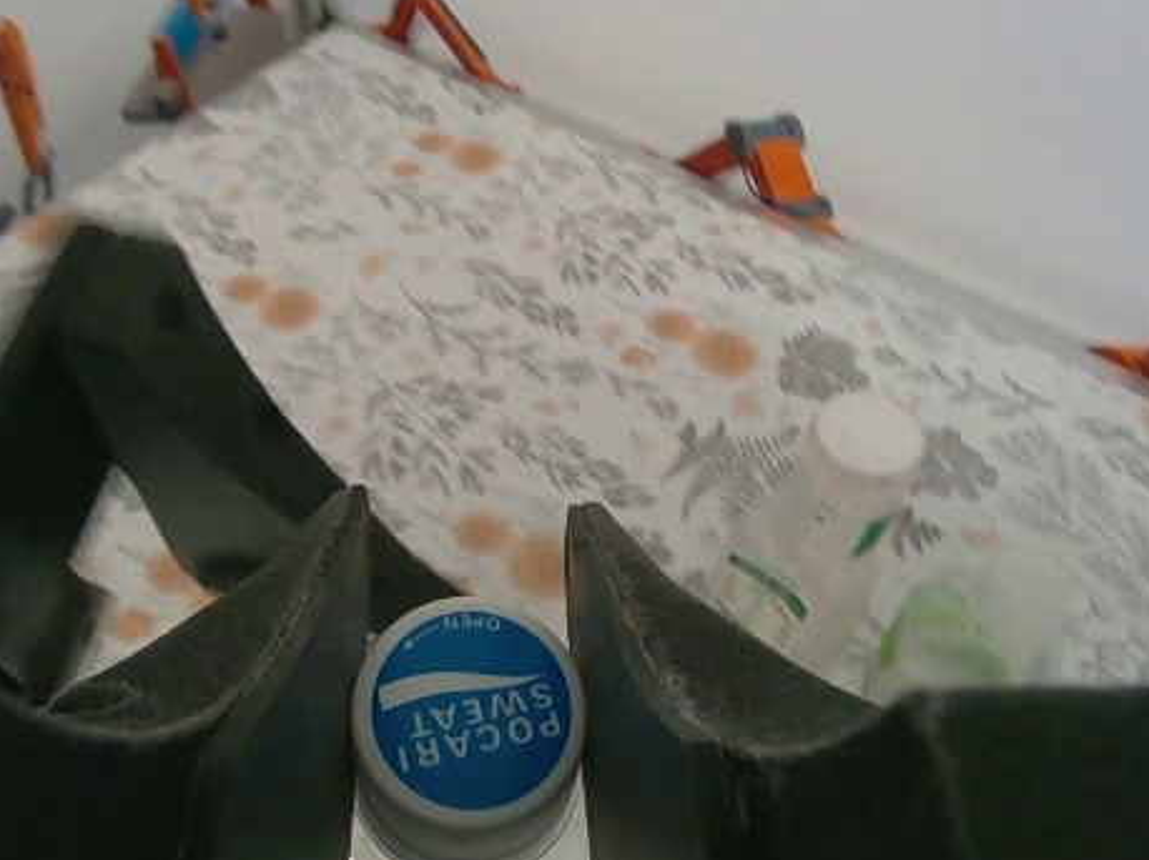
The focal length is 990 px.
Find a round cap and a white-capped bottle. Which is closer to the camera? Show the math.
Round cap: pixel (470, 698), depth ≈ 12.3 cm
White-capped bottle: pixel (799, 565), depth ≈ 39.2 cm
Depths: 12.3 < 39.2
Closer to the camera: round cap
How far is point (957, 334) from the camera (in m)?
0.643
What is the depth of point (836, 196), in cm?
71.4
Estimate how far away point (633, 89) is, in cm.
77.7
